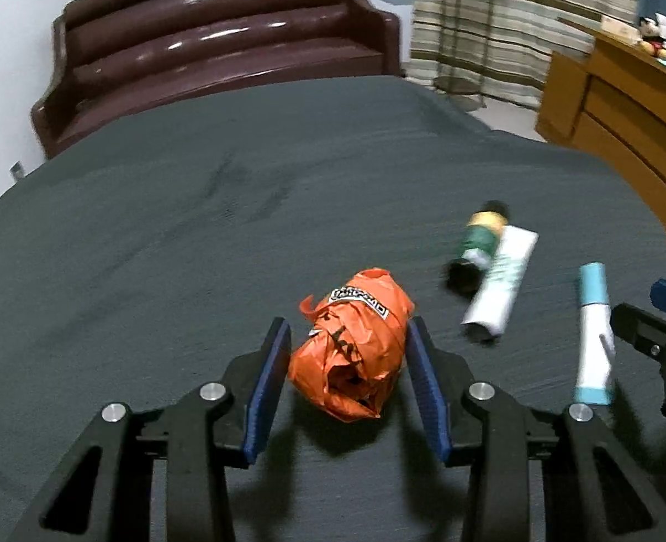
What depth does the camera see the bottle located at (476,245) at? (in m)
Around 0.18 m.
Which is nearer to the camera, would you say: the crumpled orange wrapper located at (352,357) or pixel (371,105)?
The crumpled orange wrapper located at (352,357).
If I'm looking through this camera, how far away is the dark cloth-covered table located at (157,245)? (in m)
Around 0.22 m.
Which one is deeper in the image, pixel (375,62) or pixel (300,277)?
Pixel (375,62).
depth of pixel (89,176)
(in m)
Around 0.30 m.
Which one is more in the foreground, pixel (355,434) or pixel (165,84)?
Pixel (355,434).
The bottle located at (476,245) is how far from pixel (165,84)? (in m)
Around 1.66 m.
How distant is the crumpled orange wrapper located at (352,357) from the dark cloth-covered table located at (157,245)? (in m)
Around 0.18 m.
